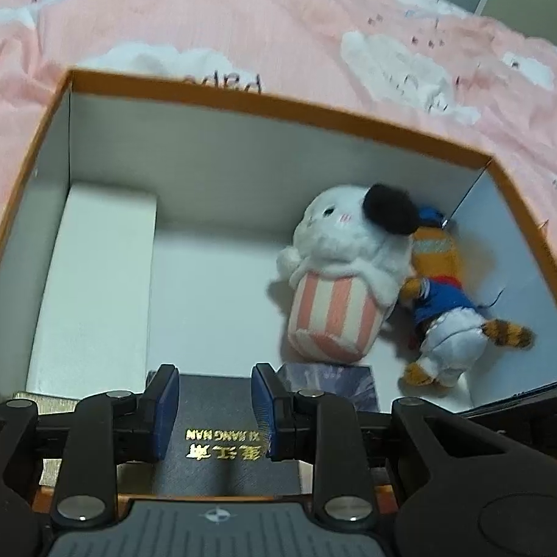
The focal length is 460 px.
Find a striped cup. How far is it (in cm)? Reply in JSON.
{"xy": [341, 281], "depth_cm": 24.9}
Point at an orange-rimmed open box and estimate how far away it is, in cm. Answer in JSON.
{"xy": [514, 241], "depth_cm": 25.6}
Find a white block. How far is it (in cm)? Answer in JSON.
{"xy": [99, 281], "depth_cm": 24.4}
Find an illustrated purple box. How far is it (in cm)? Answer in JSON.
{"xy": [337, 378], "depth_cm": 24.4}
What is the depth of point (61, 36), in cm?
36.3
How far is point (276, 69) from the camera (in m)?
0.37
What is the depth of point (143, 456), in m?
0.10
